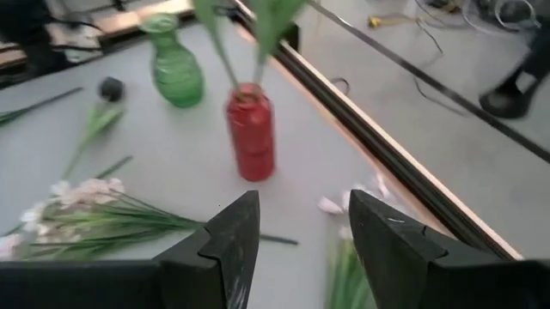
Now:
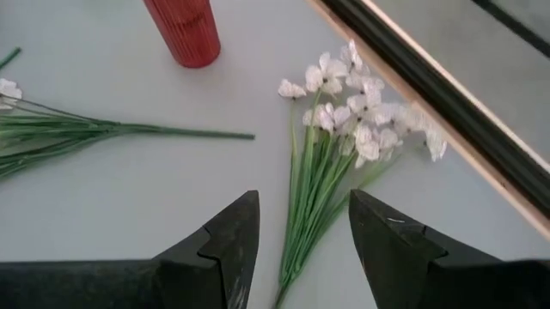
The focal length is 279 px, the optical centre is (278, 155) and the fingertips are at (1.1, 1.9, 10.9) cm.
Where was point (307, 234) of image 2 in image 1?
out of view
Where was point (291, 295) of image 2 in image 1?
out of view
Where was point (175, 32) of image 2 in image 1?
[246, 157]
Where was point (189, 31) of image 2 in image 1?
[256, 158]
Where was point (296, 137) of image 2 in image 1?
[333, 248]
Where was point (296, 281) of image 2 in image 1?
out of view
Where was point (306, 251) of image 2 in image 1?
out of view
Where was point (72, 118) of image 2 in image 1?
[159, 212]
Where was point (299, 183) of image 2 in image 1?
[335, 288]
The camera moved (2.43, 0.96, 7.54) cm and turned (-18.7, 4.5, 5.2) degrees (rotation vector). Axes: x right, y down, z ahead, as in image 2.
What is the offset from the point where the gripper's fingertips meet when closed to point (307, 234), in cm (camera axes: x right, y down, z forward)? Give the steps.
In image 1: out of view, so can't triangulate
Depth by eye ≈ 23.0 cm
Right of the camera = (x - centre x) × depth / focal length = (307 - 278) × 23.0 / 279 = 2.4 cm
Down from the camera = (y - centre y) × depth / focal length = (234 - 155) × 23.0 / 279 = 6.5 cm
From the fingertips = (right, down, depth) - fingertips = (2.4, 6.5, 23.0) - (1.1, 1.9, 10.9) = (1.3, 4.6, 12.1) cm
If I closed now, would that point be between the fingertips? no
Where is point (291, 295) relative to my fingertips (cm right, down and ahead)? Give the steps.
In image 1: out of view, so can't triangulate
Depth by eye ≈ 22.8 cm
Right of the camera ≈ 1.1 cm
Down from the camera ≈ 11.6 cm
From the fingertips = (right, down, depth) - fingertips = (1.1, 11.6, 22.8) - (1.1, 1.9, 10.9) = (0.0, 9.7, 11.9) cm
If I closed now, would that point be between the fingertips? no
